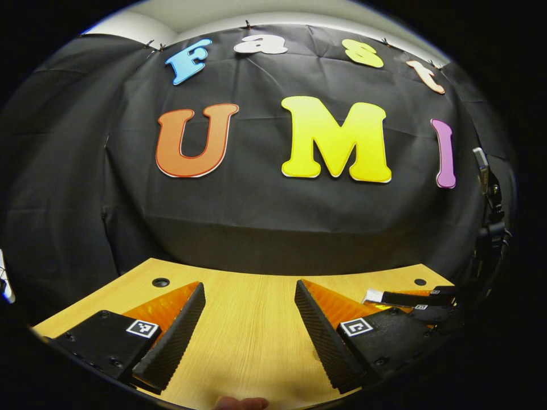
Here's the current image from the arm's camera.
Question: Which is nearer in depth, point (265, 178) or the light wooden bench near (249, 296)? Reply in plain English.
Answer: The light wooden bench near (249, 296) is closer.

Question: Please estimate how far the light wooden bench near (249, 296) lies from point (108, 150). Reply in plain English.
Answer: Best guess: 703 millimetres.

Question: how far away is point (108, 150) from the camera in this shot
Reply in plain English.
Answer: I'd say 415 millimetres.

Question: Find the distance between point (360, 187) and the camera. Reply in plain English.
Answer: Looks like 482 millimetres.

